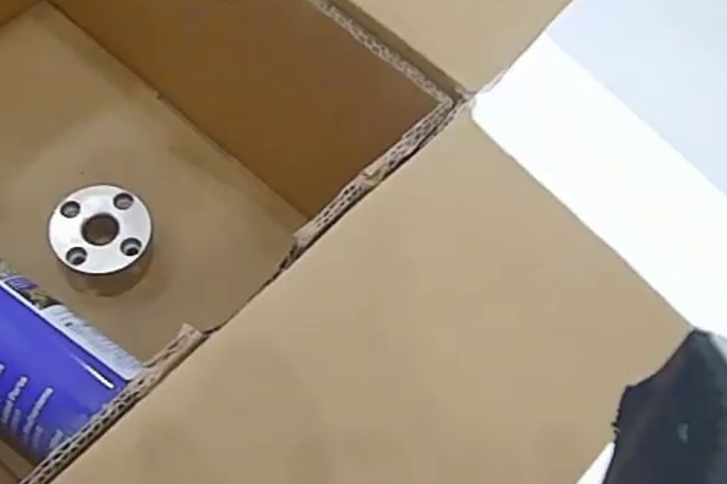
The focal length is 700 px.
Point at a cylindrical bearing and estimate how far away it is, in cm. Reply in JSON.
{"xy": [99, 226], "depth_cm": 39.1}
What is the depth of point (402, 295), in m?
0.243
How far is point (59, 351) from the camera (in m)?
0.309
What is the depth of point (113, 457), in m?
0.214
